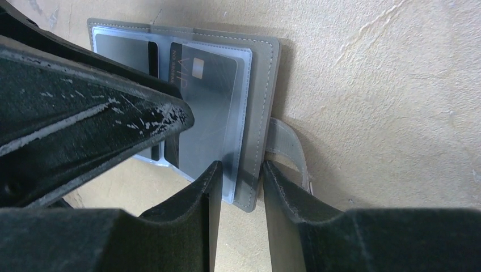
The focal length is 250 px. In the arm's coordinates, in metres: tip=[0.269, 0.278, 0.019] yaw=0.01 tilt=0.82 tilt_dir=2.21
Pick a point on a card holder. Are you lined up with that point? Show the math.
Card holder: pixel (262, 45)
Spot straight below the gripper: (242, 165)
Gap right in the image: about 0.014 m
Gap up in the image: about 0.068 m
Image right, in the arm's axes = (cos(yaw), sin(yaw)) = (cos(0.01), sin(0.01)) = (1.000, 0.010)
Image up, in the arm's axes = (-sin(yaw), cos(yaw)) = (-0.010, 1.000)
Move = gap right * image right + gap up * image up = 0.014 * (1.000, 0.010) + 0.068 * (-0.010, 1.000) = (0.013, 0.068) m
New position = tip + move = (0.269, 0.278) + (0.013, 0.068) = (0.282, 0.346) m
Length of the move = sqrt(0.013^2 + 0.068^2) = 0.069 m
Lined up (within 0.02 m)? 0.069 >= 0.02, so no
